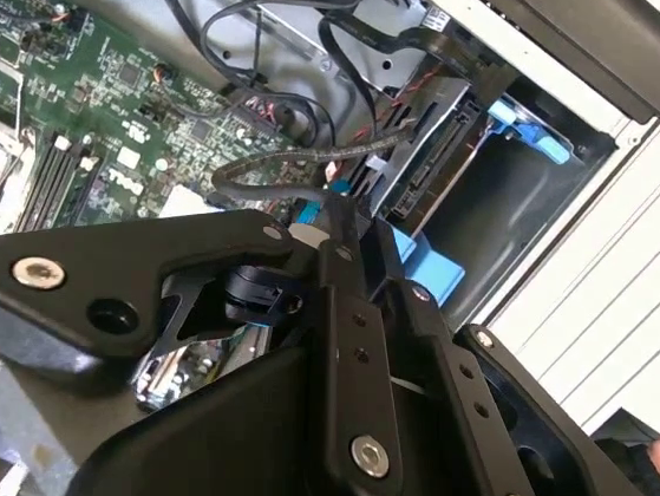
distance from camera to the spot at pixel (572, 13) ... 18 cm
closer: the spot at pixel (165, 416) or the spot at pixel (113, 219) ... the spot at pixel (165, 416)
depth of the spot at pixel (318, 266) ... 12 cm
